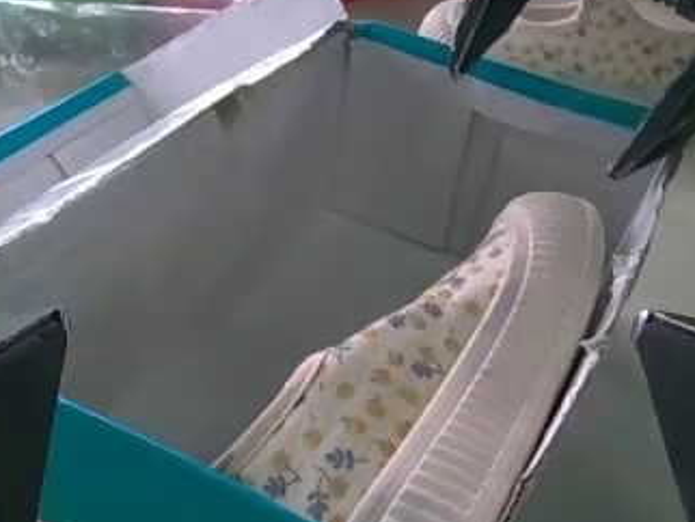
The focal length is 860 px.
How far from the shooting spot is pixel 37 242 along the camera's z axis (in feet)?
0.702

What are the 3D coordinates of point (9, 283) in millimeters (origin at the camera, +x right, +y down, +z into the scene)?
(-84, 5, 208)

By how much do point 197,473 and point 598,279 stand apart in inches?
5.11

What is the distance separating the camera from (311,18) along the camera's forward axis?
0.316 meters

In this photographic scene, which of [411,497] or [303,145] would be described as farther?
[303,145]

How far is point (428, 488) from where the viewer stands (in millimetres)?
182

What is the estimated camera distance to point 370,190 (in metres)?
0.338

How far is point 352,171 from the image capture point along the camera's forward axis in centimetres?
33.6

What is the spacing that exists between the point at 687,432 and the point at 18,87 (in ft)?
1.101

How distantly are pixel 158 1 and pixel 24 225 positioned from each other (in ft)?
0.686

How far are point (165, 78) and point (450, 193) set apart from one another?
0.427ft

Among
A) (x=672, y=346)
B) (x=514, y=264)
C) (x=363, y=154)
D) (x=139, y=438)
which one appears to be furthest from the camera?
(x=363, y=154)

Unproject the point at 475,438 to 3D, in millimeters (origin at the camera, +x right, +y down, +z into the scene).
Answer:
(29, 40, 195)

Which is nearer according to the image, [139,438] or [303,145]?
[139,438]

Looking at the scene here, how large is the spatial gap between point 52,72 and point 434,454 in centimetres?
26.3

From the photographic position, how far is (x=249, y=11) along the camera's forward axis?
0.332 meters

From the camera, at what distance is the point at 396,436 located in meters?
0.198

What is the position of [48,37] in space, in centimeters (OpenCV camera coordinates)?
(-13.0, -9.7, 36.6)

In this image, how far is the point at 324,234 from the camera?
0.341 m

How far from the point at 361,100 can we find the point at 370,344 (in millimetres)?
132

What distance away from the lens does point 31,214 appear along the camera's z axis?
21.8 cm

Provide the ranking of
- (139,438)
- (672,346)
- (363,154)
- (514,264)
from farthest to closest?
(363,154)
(514,264)
(139,438)
(672,346)
